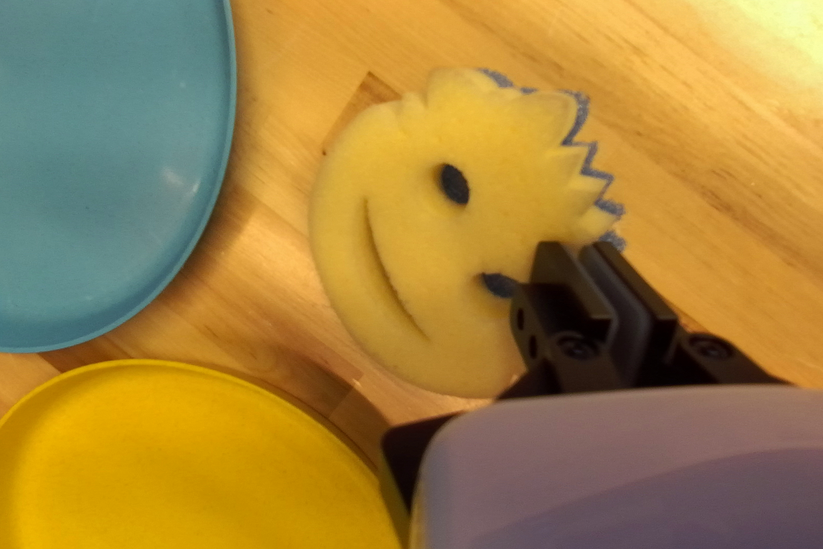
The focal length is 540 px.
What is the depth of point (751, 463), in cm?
6.9
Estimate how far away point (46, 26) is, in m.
0.237
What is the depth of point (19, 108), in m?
0.249
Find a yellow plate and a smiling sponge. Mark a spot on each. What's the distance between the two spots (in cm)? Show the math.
Yellow plate: pixel (148, 454), depth: about 28.0 cm
Smiling sponge: pixel (456, 183), depth: about 17.9 cm
Difference across the image: about 18.4 cm
Depth difference = 28.0 - 17.9 = 10.1 cm
Straight-line distance = sqrt(difference across the image^2 + depth difference^2) = sqrt(18.4^2 + 10.1^2) = 21.0 cm
